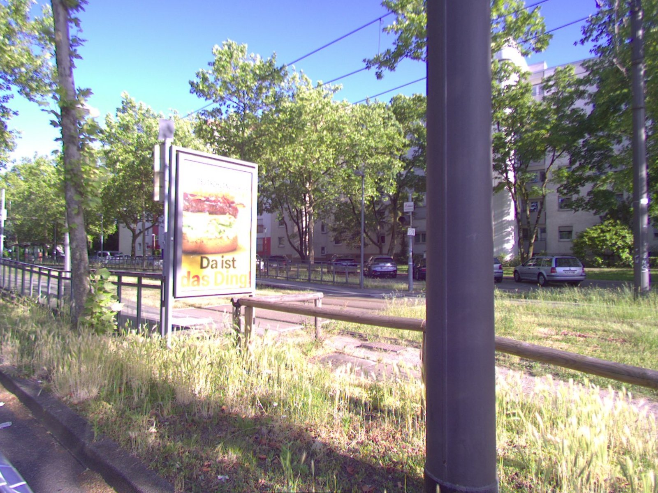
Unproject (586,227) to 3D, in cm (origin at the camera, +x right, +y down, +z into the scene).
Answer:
(2303, -162, 3803)

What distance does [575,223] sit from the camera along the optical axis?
1515 inches

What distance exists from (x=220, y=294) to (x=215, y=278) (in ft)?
0.84

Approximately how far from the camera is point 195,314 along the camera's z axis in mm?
9358

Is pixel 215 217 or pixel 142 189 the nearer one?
pixel 215 217

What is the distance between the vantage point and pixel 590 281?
22.0 m

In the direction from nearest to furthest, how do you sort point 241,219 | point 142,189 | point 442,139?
point 442,139 → point 241,219 → point 142,189

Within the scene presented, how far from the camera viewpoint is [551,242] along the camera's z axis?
130 feet

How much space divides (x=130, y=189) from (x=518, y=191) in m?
32.0

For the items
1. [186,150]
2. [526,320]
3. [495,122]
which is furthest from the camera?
[526,320]

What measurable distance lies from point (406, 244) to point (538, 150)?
16.2 metres

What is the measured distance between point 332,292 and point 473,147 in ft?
44.7

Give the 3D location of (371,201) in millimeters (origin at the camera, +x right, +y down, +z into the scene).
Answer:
(3975, -4175, 39162)

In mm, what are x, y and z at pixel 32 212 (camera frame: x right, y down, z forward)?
(-36070, -3980, 48122)

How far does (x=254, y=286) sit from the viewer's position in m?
6.20

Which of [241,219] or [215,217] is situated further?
[241,219]

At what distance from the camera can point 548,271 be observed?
19.9m

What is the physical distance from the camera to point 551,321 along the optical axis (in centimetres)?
835

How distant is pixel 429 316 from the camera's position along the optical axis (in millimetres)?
8717

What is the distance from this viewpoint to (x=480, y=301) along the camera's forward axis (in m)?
11.2

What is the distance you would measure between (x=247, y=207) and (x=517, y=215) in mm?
38757

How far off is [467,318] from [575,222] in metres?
36.1

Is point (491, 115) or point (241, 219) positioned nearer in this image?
point (491, 115)
